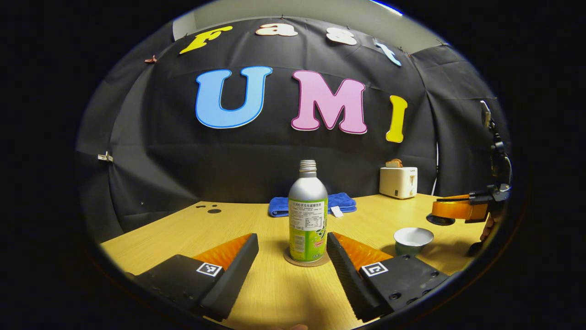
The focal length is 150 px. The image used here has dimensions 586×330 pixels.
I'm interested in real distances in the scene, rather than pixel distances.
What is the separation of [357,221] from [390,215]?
0.12 m

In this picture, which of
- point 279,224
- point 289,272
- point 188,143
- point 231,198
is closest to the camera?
point 289,272

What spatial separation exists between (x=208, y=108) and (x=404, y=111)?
891 mm

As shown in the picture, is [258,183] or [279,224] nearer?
[279,224]

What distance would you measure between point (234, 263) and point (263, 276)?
0.389ft

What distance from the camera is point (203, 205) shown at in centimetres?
49.3

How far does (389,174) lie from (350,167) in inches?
8.41

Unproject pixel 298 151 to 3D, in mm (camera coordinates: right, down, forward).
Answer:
(25, -67, 520)

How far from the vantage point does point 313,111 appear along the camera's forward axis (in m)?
0.48

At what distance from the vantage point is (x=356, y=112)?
20.02 inches

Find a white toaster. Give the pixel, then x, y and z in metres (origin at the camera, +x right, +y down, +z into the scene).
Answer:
(399, 181), at (0.472, 0.070, 0.514)

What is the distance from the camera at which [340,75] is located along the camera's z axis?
18.48 inches

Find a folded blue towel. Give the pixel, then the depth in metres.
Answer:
(338, 201), 0.482 metres

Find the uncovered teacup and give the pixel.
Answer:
(413, 239)

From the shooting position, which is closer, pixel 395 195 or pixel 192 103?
pixel 192 103

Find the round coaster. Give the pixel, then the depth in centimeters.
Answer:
(306, 261), 18.1 centimeters

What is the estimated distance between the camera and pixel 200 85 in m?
0.40

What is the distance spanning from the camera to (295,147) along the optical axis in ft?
1.69

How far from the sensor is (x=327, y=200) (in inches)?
7.38

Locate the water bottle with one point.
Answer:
(307,211)

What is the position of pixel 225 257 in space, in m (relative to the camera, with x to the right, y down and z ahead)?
(-0.052, 0.080, 0.087)

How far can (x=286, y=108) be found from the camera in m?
0.47
